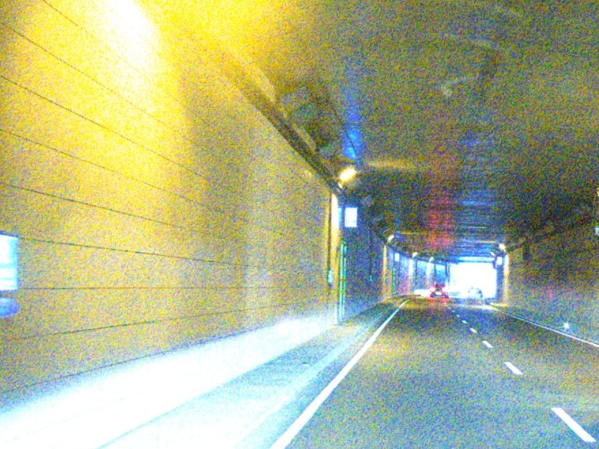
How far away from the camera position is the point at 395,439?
38.6 feet

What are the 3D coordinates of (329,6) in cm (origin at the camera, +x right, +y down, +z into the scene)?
(37, -246, 1430)

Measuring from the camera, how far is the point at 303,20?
15.1 metres

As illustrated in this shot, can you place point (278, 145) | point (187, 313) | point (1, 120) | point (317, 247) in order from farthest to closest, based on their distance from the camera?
point (317, 247) → point (278, 145) → point (187, 313) → point (1, 120)

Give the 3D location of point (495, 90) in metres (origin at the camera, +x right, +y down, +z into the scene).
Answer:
(3.27, -2.15, 19.79)

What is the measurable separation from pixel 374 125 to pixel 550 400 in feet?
32.9

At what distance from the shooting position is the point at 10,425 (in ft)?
24.6

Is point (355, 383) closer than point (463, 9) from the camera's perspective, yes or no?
No

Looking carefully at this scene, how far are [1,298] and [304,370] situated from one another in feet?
37.4

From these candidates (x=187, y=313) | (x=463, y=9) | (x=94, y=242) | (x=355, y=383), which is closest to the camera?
(x=94, y=242)

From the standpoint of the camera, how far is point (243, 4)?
13.4 metres

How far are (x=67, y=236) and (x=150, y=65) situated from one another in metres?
2.85

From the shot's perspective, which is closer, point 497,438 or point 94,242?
point 94,242

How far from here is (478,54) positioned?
1690 centimetres

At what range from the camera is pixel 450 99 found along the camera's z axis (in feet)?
68.8

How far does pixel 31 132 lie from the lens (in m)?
7.64

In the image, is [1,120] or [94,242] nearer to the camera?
[1,120]

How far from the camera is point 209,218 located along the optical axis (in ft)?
45.9

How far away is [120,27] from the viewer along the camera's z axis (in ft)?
32.3

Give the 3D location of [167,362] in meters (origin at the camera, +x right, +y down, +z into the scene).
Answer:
(-1.27, 1.29, 11.85)

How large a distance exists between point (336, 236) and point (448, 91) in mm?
13738

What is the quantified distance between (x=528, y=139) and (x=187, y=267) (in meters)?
14.8

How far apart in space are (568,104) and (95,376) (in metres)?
13.6
